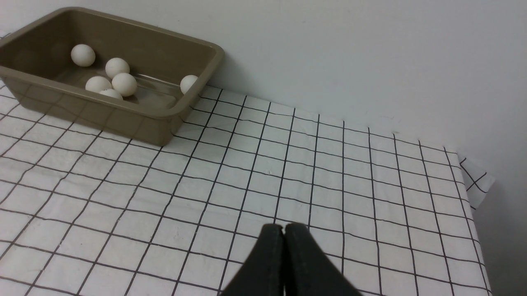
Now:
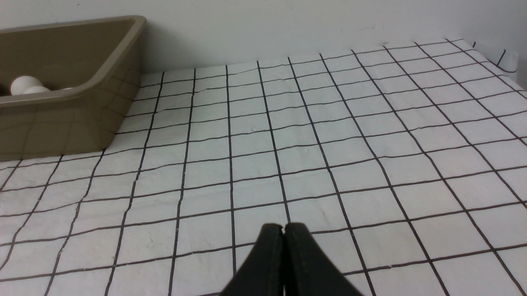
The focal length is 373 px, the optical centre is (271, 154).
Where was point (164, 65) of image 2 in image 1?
[225, 84]
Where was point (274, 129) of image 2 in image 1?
[284, 178]
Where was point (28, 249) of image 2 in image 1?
[97, 209]
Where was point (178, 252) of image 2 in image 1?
[192, 249]
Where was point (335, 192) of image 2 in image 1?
hidden
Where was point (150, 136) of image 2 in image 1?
[197, 148]
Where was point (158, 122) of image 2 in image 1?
[205, 137]
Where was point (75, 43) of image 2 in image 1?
[165, 47]
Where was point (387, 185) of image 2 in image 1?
[341, 256]
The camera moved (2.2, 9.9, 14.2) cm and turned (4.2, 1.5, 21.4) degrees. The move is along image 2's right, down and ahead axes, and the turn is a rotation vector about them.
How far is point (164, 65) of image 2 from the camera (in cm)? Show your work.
Same point in image 1: (225, 84)
Lens distortion: small
Corrected for the turn = (225, 84) rotated by (-4.2, -1.5, -21.4) degrees = (198, 134)
Shift in y = 134 − 65 = 69 px
Pixels from centre = 134 − 154 = -20 px
Depth = (focal length × move down − pixels from centre × move ahead) ÷ shift = (373 × 9.9 − (-20) × 14.2) ÷ 69 = (3692.7 − (-284)) ÷ 69 = 3976.7 ÷ 69 = 57.6 cm
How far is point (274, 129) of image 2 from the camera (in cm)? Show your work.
Same point in image 1: (284, 178)
Lens distortion: small
Corrected for the turn = (284, 178) rotated by (-4.2, -1.5, -21.4) degrees = (287, 200)
Shift in y = 200 − 129 = 71 px
Pixels from centre = 200 − 154 = 46 px
Depth = (focal length × move down − pixels from centre × move ahead) ÷ shift = (373 × 9.9 − 46 × 14.2) ÷ 71 = (3692.7 − 653.2) ÷ 71 = 3039.5 ÷ 71 = 42.8 cm
